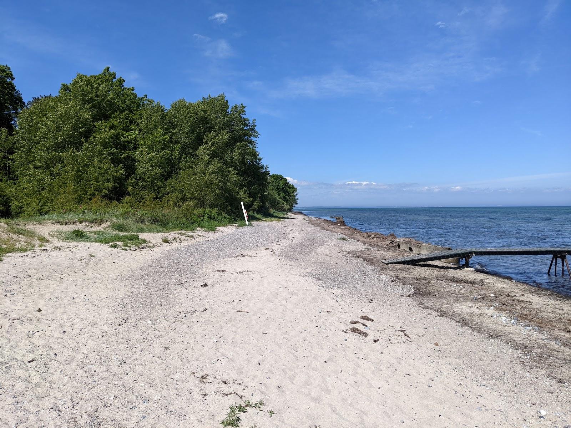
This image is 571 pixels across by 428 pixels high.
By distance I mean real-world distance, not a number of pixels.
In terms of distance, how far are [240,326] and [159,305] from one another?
280cm

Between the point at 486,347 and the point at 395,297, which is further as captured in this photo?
the point at 395,297

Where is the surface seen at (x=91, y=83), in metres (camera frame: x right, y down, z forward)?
(-21.67, -14.51, 33.28)

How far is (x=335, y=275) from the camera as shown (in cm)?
1362

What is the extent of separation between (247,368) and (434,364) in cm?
412

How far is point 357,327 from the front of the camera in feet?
26.0

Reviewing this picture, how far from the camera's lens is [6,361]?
5.03 meters

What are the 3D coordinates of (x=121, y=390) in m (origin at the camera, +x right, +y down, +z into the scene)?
(-2.61, 2.81, 4.75)

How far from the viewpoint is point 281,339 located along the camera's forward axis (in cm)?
683

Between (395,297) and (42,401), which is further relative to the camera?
(395,297)

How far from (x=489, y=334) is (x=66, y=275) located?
13.2 m

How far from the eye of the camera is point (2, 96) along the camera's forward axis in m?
32.9

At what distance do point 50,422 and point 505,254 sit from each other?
23614mm

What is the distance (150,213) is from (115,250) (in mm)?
9488

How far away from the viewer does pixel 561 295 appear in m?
13.3

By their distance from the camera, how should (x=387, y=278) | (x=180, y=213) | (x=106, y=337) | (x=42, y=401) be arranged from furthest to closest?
(x=180, y=213)
(x=387, y=278)
(x=106, y=337)
(x=42, y=401)

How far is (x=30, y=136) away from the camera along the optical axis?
99.7 feet

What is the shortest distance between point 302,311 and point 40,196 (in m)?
26.9

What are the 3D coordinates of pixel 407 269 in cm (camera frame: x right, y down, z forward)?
(694, 315, 1694)

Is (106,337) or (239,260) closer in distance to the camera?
(106,337)

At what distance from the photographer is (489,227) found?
50.2 metres

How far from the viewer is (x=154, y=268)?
1246cm

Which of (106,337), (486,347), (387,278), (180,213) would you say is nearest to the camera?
(106,337)
